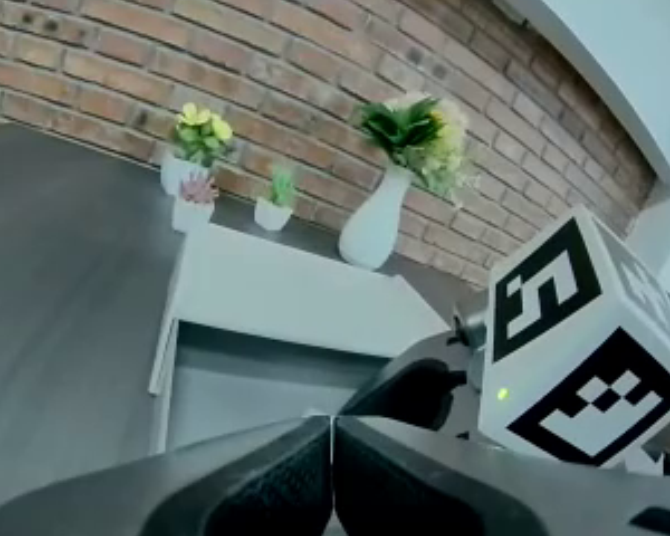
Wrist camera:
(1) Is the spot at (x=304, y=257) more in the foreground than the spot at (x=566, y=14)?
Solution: Yes.
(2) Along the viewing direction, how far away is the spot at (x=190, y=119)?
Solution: 47.7cm.
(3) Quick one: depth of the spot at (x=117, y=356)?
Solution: 21.3cm.
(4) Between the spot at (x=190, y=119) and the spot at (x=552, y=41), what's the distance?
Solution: 83.9cm.
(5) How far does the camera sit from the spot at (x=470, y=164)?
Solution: 79.9cm.
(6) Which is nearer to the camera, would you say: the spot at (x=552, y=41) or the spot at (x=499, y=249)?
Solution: The spot at (x=552, y=41).
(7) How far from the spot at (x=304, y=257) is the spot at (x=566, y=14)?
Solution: 79.2cm.
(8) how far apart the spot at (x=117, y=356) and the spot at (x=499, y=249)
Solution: 98.0cm.
